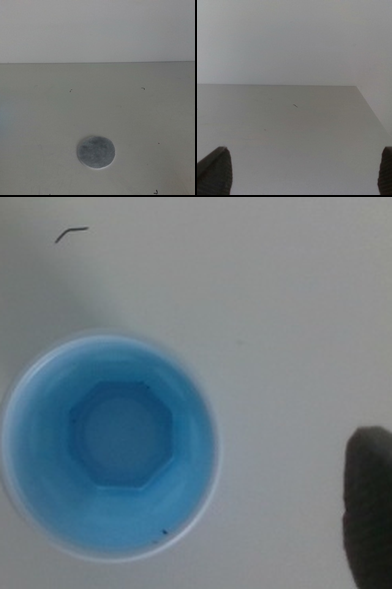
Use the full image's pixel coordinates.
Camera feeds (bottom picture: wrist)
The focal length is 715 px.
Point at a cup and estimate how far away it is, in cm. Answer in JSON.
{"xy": [106, 441], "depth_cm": 30.7}
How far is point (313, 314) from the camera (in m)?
0.314
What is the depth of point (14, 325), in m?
0.323
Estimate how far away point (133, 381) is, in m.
0.308
